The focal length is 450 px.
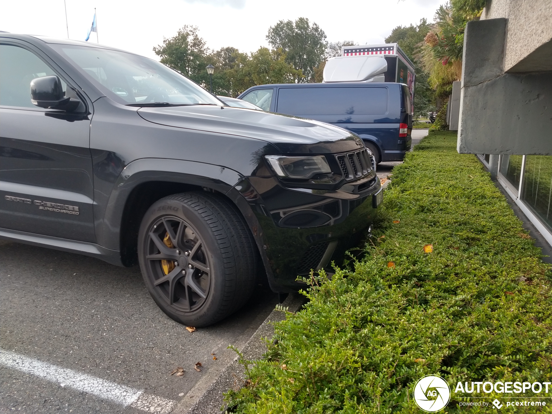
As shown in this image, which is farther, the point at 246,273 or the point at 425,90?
the point at 425,90

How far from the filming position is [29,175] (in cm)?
321

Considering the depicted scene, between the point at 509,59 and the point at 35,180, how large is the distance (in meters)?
3.10

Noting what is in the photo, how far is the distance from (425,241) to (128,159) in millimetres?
2167

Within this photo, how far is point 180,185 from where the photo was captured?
2.95m

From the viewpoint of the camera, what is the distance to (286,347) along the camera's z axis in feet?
6.68

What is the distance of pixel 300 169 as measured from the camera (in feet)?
8.79

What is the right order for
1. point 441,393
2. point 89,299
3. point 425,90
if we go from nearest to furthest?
1. point 441,393
2. point 89,299
3. point 425,90

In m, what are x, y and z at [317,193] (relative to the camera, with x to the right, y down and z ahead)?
(0.25, -0.08, 2.68)

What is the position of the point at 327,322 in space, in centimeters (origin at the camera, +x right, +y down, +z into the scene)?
(25, 55, 214)

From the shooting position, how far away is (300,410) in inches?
63.5

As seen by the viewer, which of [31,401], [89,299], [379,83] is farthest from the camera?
[379,83]

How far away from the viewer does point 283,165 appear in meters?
2.63

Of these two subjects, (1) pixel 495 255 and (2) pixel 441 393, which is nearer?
(2) pixel 441 393

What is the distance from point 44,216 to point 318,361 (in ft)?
7.82

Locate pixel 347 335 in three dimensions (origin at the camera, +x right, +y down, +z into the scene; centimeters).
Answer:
(32, 56, 197)

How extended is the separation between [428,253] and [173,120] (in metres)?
1.90

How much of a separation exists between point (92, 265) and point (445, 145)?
931cm

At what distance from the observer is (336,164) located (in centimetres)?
286

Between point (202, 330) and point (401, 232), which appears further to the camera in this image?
point (401, 232)

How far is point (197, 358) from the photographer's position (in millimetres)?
2633

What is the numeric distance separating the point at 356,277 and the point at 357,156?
100 cm

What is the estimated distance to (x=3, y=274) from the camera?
3.87m
